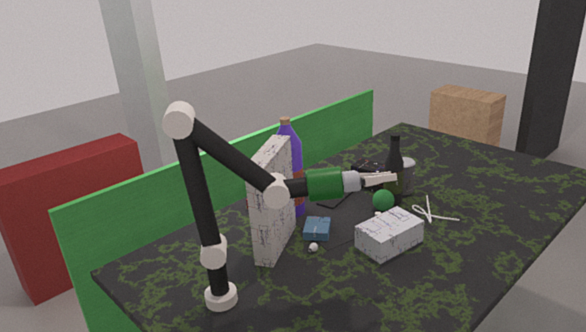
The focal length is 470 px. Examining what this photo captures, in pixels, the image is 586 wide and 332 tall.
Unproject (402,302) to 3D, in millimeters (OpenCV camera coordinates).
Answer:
(255, 319, 1084)

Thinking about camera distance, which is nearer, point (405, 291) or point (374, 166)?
point (405, 291)

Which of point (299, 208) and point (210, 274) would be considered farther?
point (299, 208)

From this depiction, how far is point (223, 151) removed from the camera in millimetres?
947

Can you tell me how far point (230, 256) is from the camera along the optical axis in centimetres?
129.1

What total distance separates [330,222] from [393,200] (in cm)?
20.8

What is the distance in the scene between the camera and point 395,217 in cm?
129.1

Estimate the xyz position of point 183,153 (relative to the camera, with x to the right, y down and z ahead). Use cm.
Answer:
(-21.7, -2.4, 93.3)

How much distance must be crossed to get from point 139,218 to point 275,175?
694mm

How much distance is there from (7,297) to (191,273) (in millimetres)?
1584

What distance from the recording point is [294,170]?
137.8 centimetres

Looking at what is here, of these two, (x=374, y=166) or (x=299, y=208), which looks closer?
(x=299, y=208)

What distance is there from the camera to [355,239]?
50.27 inches

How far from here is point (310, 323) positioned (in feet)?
3.42

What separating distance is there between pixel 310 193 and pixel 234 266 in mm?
378

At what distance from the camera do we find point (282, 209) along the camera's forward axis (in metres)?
1.27

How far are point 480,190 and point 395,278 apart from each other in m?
0.56

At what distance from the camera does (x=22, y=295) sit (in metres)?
2.31

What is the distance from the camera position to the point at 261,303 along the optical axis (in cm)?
111.0

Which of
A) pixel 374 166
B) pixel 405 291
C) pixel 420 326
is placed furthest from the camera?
pixel 374 166

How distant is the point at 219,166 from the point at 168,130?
0.81m

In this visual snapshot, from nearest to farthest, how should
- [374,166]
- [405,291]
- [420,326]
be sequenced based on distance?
[420,326] < [405,291] < [374,166]

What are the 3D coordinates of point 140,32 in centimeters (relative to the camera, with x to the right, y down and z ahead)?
(-86.7, -75.9, 268.8)
